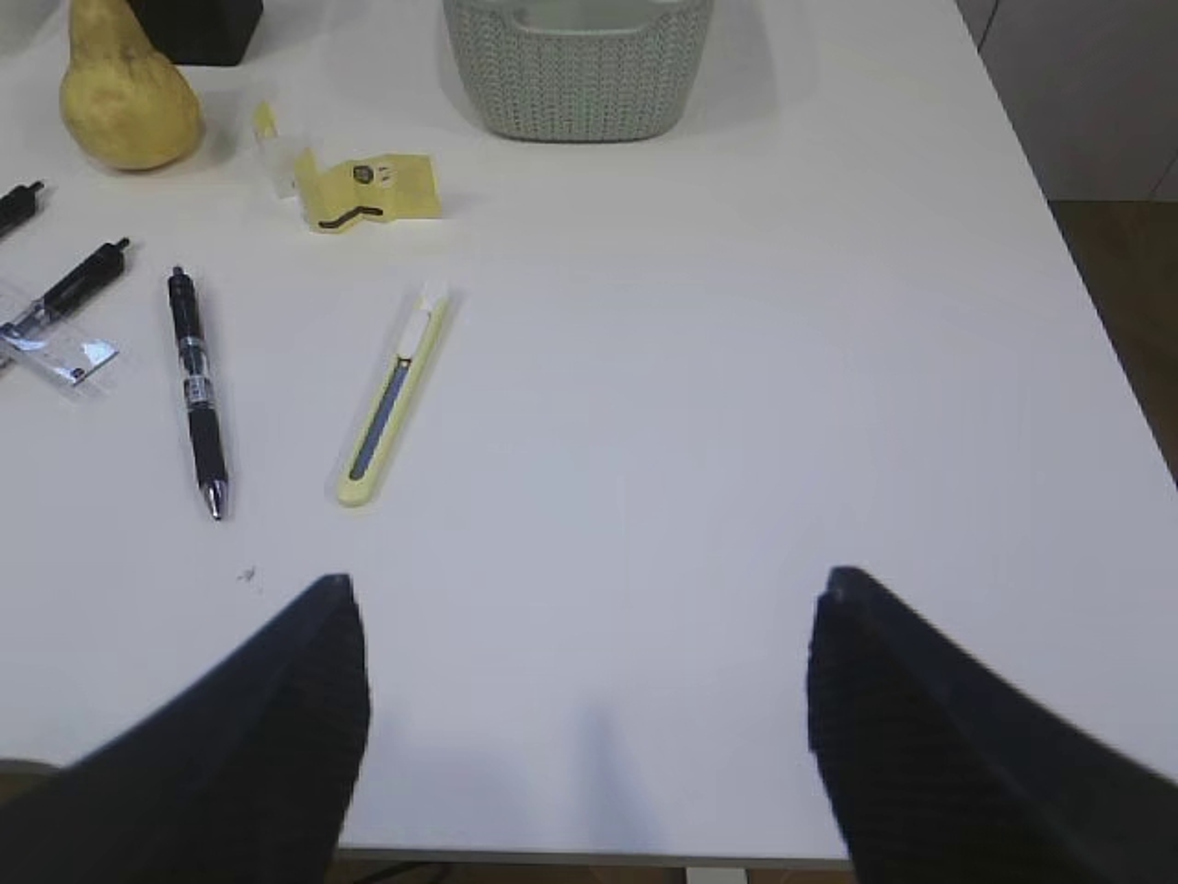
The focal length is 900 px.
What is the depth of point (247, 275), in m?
0.457
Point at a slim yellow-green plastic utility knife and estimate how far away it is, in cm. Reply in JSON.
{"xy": [387, 415], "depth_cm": 39.8}
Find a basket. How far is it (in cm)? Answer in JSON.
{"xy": [554, 69], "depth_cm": 48.1}
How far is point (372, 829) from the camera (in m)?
0.302
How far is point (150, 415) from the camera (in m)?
0.402
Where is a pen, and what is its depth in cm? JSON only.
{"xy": [181, 293], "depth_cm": 43.0}
